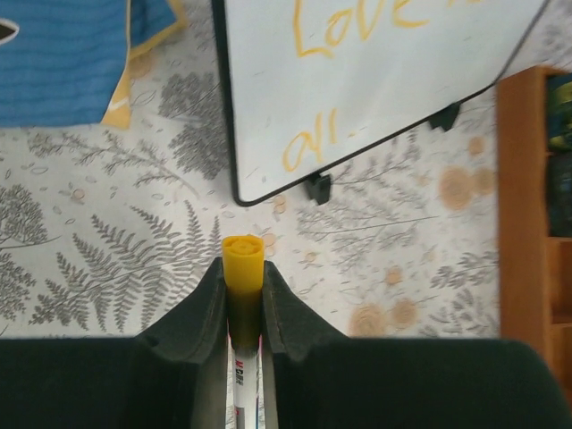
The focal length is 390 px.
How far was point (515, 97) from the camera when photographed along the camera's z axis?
1.377 feet

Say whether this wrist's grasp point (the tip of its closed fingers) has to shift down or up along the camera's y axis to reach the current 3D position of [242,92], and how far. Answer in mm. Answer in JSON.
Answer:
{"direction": "up", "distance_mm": 88}

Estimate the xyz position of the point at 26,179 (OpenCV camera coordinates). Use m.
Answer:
(-0.190, -0.026, 0.264)

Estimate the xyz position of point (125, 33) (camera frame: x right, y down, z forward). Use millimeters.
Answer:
(-115, -130, 266)

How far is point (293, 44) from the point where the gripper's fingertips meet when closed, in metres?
0.127

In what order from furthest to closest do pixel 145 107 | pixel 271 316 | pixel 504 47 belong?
pixel 504 47, pixel 145 107, pixel 271 316

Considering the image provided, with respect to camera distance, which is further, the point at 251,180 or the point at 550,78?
the point at 550,78

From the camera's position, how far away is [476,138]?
42.9 centimetres

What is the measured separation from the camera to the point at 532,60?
467mm

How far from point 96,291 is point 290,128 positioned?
187mm

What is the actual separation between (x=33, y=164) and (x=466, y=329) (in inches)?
16.83

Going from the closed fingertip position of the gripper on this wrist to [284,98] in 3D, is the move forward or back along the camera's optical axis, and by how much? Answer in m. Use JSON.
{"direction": "forward", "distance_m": 0.086}

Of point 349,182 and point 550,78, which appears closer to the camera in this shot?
point 349,182

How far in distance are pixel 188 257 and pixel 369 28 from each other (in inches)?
8.17

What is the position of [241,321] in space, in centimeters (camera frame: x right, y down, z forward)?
(-1.4, 3.4, 12.2)

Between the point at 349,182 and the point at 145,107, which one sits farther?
the point at 349,182

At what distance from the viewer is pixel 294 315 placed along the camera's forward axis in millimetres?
90

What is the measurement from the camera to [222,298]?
0.101 metres

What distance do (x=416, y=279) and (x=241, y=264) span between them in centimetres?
31.4

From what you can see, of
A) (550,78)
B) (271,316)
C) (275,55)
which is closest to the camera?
(271,316)

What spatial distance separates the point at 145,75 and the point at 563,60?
0.487 meters

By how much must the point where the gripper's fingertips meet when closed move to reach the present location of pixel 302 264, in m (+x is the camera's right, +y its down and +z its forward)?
(0.029, 0.025, 0.195)

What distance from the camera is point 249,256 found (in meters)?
0.112

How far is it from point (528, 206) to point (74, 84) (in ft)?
1.395

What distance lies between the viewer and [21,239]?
0.261 m

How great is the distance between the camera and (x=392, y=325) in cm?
37.6

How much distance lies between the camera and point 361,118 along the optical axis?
0.302 m
